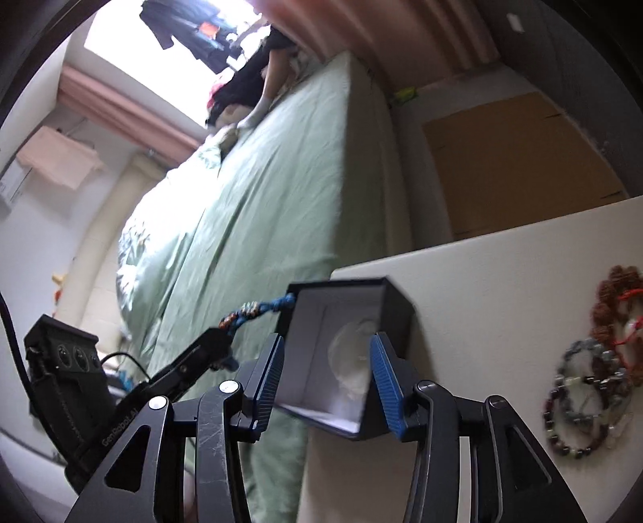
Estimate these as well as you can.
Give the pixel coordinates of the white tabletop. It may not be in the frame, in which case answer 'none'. (482,290)
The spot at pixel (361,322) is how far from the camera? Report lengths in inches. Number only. 9.0
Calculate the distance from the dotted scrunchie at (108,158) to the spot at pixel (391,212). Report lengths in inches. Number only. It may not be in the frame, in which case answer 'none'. none
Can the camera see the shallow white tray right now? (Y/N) N
